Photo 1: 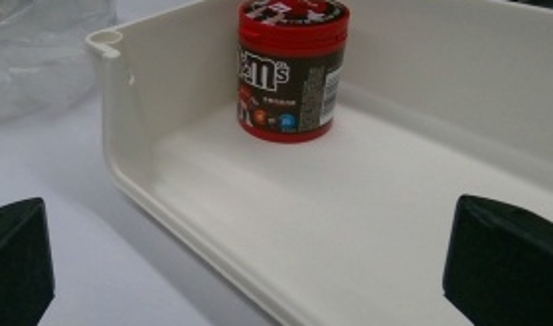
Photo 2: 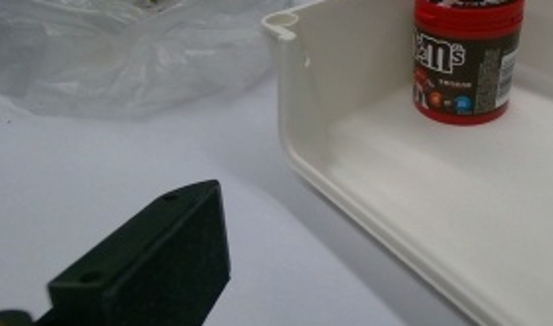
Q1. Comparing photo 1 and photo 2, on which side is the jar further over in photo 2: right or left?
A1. right

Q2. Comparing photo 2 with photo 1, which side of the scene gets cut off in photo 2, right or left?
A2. right

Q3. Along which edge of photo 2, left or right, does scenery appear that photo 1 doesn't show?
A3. left

